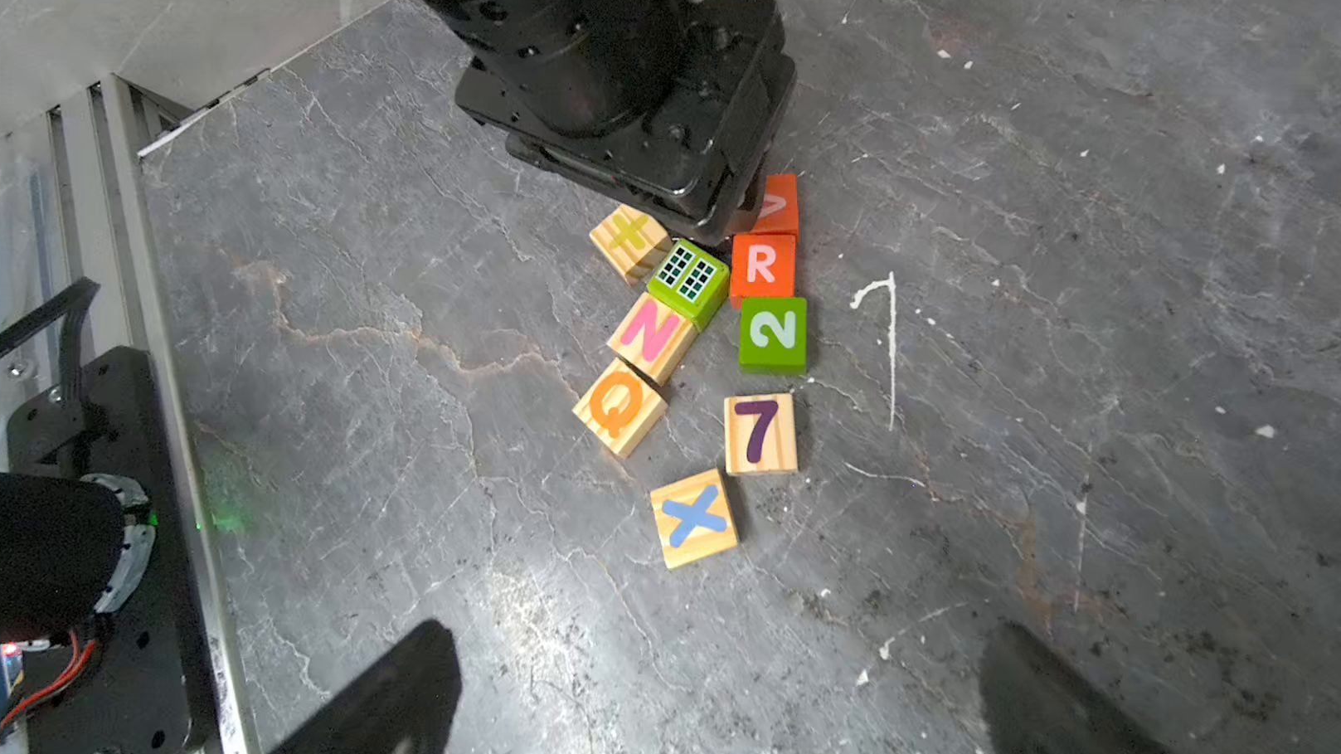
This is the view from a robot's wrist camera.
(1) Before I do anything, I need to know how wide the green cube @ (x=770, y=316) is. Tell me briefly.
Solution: The true width of the green cube @ (x=770, y=316) is 29 mm.
